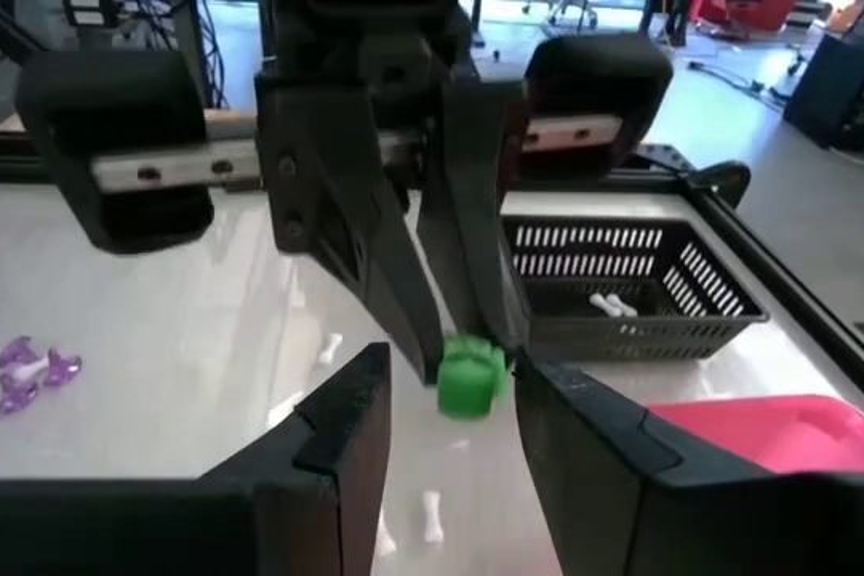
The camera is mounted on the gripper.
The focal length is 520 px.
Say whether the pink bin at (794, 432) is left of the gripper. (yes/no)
No.
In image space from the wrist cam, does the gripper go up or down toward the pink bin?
down
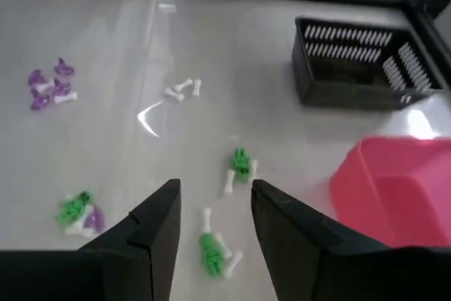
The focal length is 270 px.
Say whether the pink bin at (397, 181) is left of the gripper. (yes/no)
No.
